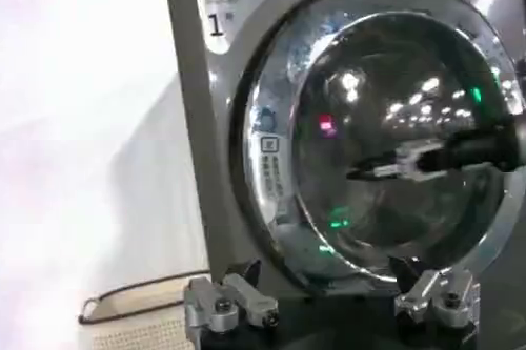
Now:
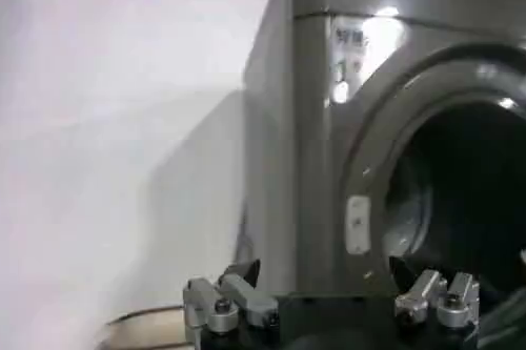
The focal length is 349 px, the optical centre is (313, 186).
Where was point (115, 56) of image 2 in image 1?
[61, 51]
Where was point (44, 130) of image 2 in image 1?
[4, 132]
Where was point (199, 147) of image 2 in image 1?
[157, 131]
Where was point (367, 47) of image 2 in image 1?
[239, 4]
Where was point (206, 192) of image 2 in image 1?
[170, 173]
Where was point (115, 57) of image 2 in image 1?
[61, 52]
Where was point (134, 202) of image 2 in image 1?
[102, 190]
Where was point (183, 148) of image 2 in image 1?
[142, 133]
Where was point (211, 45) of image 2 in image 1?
[155, 29]
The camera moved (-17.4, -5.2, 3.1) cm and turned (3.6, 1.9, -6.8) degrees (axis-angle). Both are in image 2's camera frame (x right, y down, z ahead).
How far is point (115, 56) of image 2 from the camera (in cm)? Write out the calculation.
Match in image 1: (61, 51)
Lens distortion: small
Corrected for the turn = (61, 51) rotated by (-3.6, -1.9, 6.8) degrees = (66, 43)
Parallax in x = 66 - 115 = -49 px
Pixels from centre = 66 - 313 = -247 px
Depth = (focal length · move right - pixels from centre · move ahead) / parallax = (349 · (-17.4) - (-247) · 3.1) / (-49) = (-6072.6 - (-765.7)) / (-49) = -5306.9 / (-49) = 108.3 cm
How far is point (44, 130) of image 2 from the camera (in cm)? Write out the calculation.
Match in image 1: (4, 132)
Lens distortion: small
Corrected for the turn = (4, 132) rotated by (-3.6, -1.9, 6.8) degrees = (-6, 115)
Parallax in x = -6 - 44 = -50 px
Pixels from centre = -6 - 313 = -319 px
Depth = (focal length · move right - pixels from centre · move ahead) / parallax = (349 · (-17.4) - (-319) · 3.1) / (-50) = (-6072.6 - (-988.9)) / (-50) = -5083.7 / (-50) = 101.7 cm
